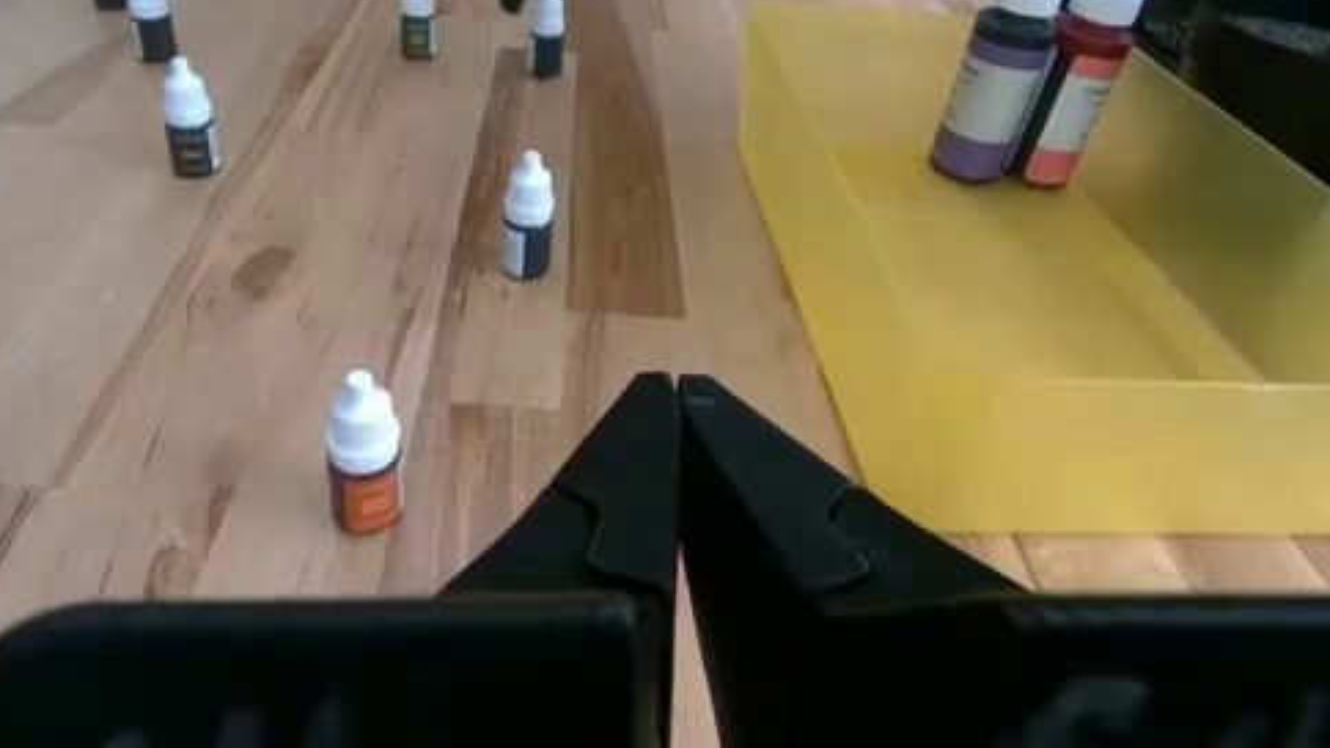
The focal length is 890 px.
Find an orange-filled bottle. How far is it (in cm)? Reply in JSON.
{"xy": [366, 427], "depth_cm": 22.5}
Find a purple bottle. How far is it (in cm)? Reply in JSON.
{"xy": [1007, 59], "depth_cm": 39.9}
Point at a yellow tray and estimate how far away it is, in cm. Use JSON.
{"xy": [1062, 334], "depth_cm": 34.1}
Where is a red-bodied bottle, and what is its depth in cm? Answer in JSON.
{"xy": [1106, 6], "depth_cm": 38.7}
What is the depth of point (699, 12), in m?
0.60
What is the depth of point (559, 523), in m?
0.07
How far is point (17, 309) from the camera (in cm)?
29.8
